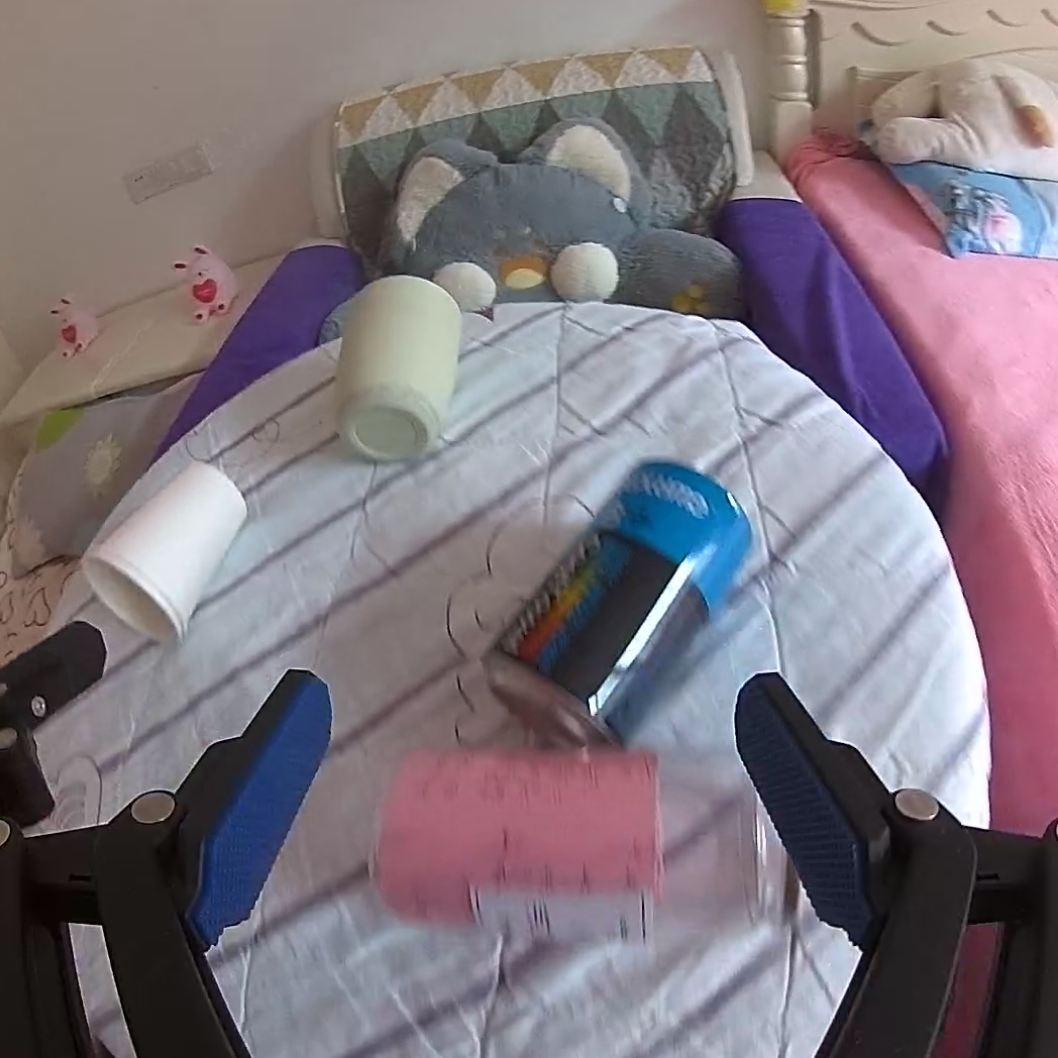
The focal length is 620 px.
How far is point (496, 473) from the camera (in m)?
0.353
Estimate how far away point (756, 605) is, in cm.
26.8
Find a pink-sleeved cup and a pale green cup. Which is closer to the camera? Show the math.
Pink-sleeved cup: pixel (521, 832), depth ≈ 16.8 cm
Pale green cup: pixel (399, 367), depth ≈ 34.2 cm
Comparison: 16.8 < 34.2
Closer: pink-sleeved cup
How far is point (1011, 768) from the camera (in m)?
0.388
